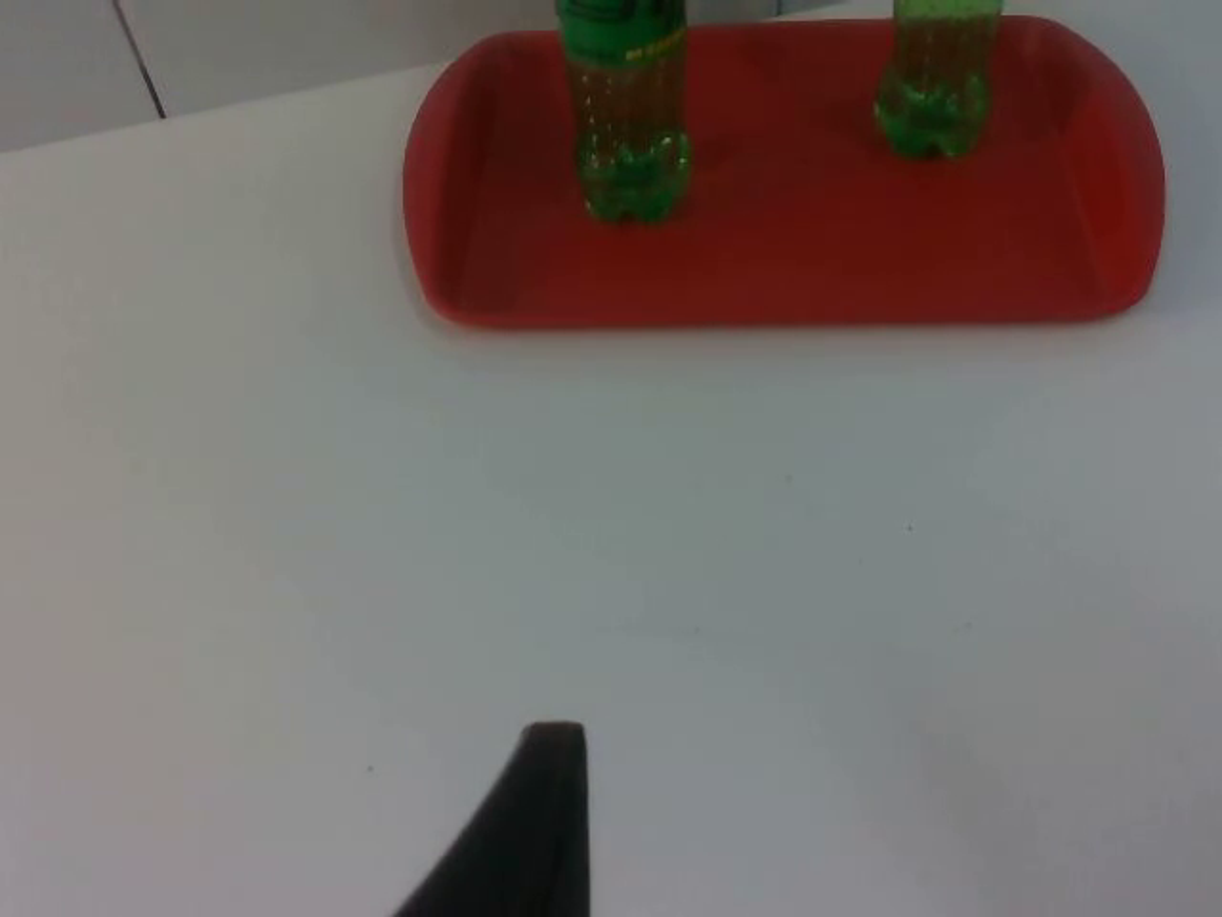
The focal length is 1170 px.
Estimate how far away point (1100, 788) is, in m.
0.409
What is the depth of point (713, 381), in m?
0.545
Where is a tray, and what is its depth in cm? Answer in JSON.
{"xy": [766, 247], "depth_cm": 59.7}
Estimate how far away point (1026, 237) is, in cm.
58.8
